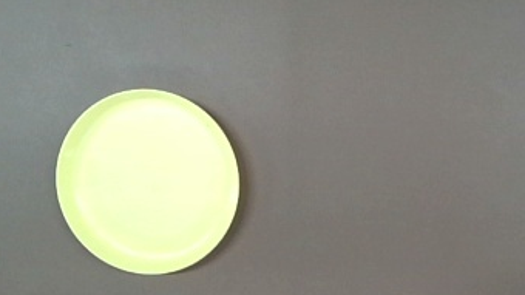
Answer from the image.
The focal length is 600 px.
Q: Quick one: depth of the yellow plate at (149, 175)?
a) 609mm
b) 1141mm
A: a
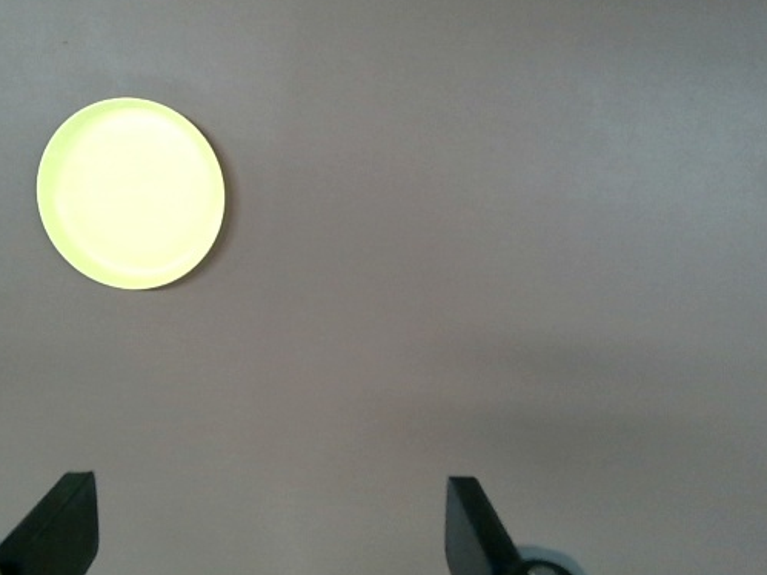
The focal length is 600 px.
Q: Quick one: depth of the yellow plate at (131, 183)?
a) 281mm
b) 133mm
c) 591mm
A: c
